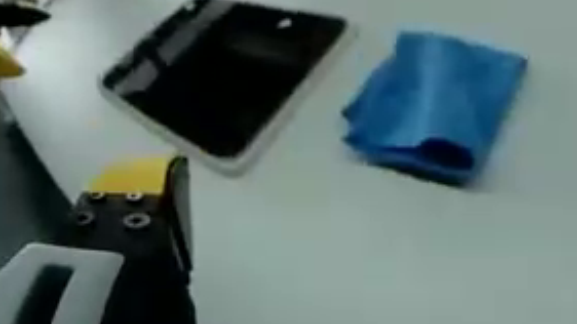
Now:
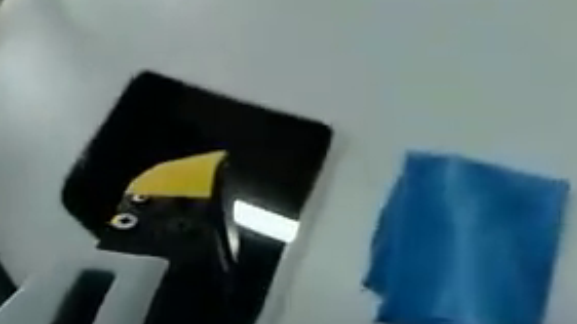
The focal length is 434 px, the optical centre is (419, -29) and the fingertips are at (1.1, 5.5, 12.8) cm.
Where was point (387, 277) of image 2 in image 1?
[361, 111]
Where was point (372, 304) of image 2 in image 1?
[345, 128]
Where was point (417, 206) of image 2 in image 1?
[399, 67]
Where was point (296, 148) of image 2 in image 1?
[314, 31]
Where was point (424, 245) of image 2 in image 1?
[398, 93]
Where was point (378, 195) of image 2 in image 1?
[372, 63]
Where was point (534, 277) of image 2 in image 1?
[486, 119]
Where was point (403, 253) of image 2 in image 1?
[379, 96]
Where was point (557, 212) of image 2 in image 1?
[513, 75]
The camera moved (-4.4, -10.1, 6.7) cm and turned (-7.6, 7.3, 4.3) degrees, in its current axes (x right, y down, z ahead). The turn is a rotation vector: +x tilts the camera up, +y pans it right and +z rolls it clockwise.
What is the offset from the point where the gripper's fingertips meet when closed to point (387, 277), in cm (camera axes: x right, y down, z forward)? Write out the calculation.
Match in image 1: (361, 111)
Lens distortion: too large to triangulate
Depth by eye ≈ 18.0 cm
Right of the camera ≈ -1.7 cm
Down from the camera ≈ 15.6 cm
Offset = (right, down, depth) - fingertips = (-1.7, 15.6, 18.0) - (1.1, 5.5, 12.8) = (-2.8, 10.1, 5.2) cm
Would the fingertips close on that exact spot? no
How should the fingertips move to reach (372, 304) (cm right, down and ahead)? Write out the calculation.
Match in image 1: (345, 128)
Lens distortion: too large to triangulate
Depth by eye ≈ 18.0 cm
Right of the camera ≈ -2.5 cm
Down from the camera ≈ 17.8 cm
Offset = (right, down, depth) - fingertips = (-2.5, 17.8, 18.0) - (1.1, 5.5, 12.8) = (-3.6, 12.3, 5.2) cm
Would the fingertips close on that exact spot? no
